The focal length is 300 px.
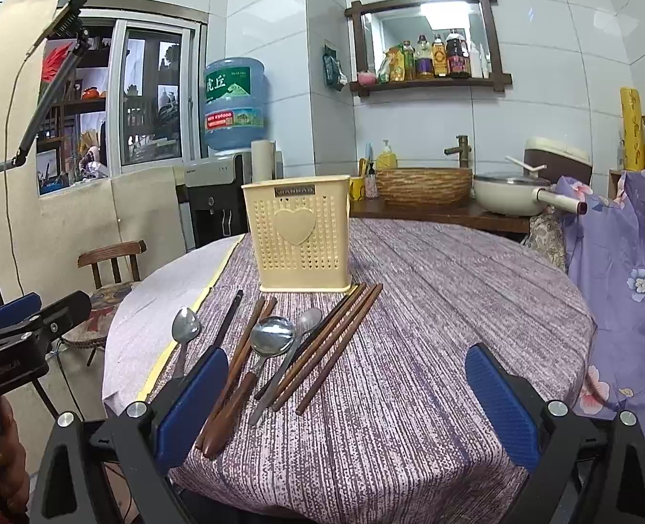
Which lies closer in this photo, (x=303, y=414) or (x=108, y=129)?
(x=303, y=414)

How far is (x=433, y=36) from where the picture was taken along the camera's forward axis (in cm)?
99.0

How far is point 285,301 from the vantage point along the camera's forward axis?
391 millimetres

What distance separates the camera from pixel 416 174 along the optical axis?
906 millimetres

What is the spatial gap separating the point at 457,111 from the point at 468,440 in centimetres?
134.6

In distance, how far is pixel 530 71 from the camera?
0.855 metres

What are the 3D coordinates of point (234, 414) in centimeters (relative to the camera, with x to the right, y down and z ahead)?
(-7.0, 11.7, 19.9)

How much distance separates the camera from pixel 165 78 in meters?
1.007

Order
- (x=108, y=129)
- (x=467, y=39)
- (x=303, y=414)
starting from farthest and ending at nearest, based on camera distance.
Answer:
(x=467, y=39), (x=108, y=129), (x=303, y=414)

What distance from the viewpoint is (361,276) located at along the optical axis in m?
0.451

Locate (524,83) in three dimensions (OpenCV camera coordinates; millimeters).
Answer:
(873, -798, 895)

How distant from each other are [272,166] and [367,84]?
649 millimetres

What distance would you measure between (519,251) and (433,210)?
460 mm

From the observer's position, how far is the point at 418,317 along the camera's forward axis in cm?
32.0

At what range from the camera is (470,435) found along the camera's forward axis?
0.504 feet

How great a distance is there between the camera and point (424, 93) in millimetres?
1154

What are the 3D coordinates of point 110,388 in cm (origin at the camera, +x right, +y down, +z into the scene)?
(-21.6, 12.5, 21.9)

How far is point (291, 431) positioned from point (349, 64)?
5.087ft

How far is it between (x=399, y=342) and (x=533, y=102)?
51.51 inches

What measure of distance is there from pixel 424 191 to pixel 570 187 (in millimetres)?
492

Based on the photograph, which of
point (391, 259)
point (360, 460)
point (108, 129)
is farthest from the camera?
point (108, 129)

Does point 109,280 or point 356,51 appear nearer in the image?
point 109,280

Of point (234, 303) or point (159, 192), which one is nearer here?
point (234, 303)
